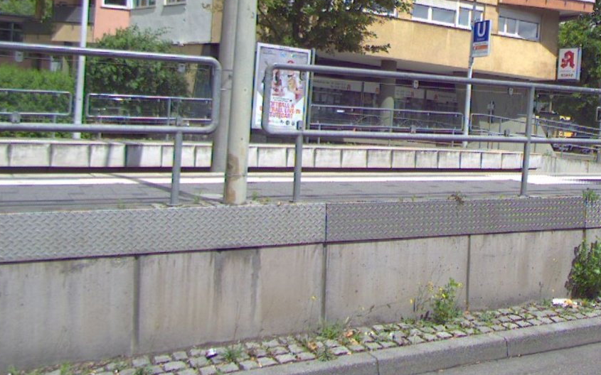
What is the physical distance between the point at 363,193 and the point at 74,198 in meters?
1.94

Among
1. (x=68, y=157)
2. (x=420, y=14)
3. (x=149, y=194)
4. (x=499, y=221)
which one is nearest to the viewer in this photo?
(x=149, y=194)

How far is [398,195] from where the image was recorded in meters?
5.11

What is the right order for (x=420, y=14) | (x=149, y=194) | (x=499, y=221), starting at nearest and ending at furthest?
(x=149, y=194), (x=499, y=221), (x=420, y=14)

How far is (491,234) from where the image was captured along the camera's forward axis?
5373 millimetres

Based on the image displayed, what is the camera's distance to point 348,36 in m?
25.4

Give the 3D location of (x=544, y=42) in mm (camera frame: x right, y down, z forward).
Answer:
(11917, -6814, 32613)

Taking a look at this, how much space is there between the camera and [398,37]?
29.9 meters

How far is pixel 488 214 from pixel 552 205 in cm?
64

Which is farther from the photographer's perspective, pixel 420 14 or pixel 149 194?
pixel 420 14

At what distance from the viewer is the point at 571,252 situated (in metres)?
5.66

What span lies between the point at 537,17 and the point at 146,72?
18.9 m

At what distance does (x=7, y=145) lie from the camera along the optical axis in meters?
12.2

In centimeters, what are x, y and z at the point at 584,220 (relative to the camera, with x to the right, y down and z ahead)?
(240, 28, 569)

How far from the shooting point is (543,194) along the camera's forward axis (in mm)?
5451

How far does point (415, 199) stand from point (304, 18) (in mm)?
20419

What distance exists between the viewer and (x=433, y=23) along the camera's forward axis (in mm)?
30367

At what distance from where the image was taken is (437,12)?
30.9 metres

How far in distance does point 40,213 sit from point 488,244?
3.10 meters

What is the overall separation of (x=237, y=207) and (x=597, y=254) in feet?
10.3

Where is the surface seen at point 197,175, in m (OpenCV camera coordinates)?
(-0.84, -0.10, 6.08)

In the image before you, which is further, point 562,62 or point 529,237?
point 562,62

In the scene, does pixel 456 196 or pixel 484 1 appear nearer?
pixel 456 196
